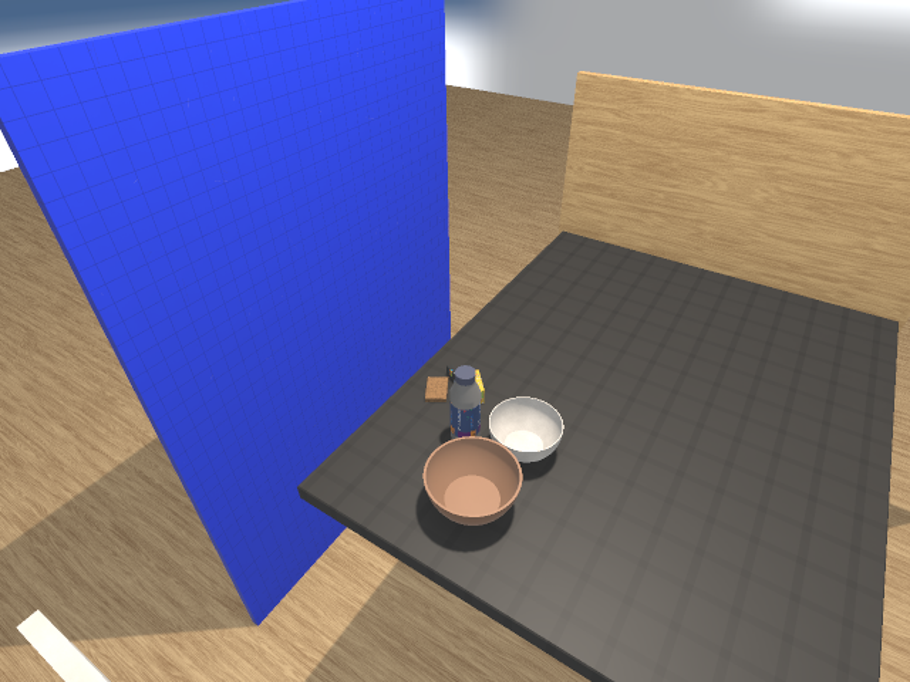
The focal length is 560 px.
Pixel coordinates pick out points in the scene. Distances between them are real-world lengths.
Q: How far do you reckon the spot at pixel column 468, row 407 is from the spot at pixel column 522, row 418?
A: 0.113 meters.
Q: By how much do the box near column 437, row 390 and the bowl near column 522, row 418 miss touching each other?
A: 0.106 meters.
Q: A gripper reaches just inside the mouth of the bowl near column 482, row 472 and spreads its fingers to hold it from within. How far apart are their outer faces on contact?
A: 0.126 meters.
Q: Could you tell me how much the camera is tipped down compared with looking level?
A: 39°.
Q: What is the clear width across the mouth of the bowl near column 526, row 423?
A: 0.107 meters.
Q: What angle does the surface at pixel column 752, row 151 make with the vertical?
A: 0°.
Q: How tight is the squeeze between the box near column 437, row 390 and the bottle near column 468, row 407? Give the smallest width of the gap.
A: 0.052 meters.
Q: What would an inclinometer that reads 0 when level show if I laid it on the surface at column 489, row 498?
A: 0°.
